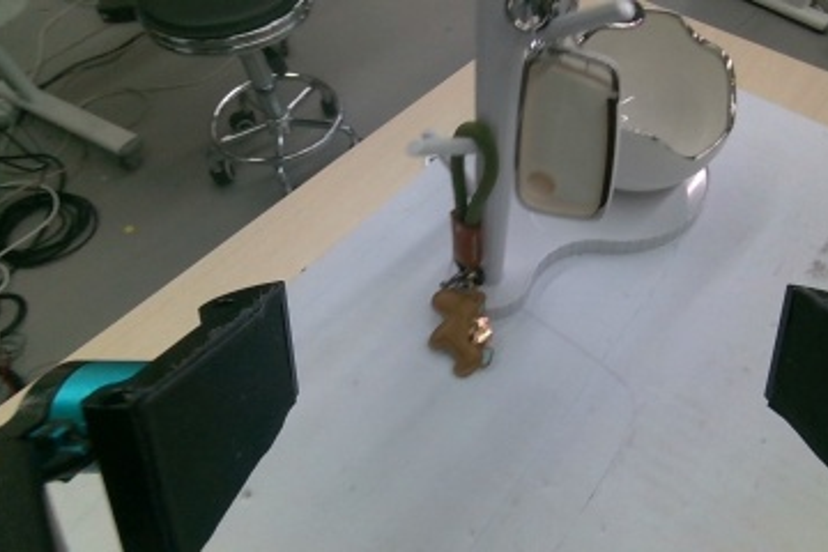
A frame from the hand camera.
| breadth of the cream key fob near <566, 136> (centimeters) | 4 |
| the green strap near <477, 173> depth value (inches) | 10 |
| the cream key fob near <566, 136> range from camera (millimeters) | 195 |
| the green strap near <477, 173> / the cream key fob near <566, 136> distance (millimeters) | 61 |
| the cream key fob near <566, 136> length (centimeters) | 6 |
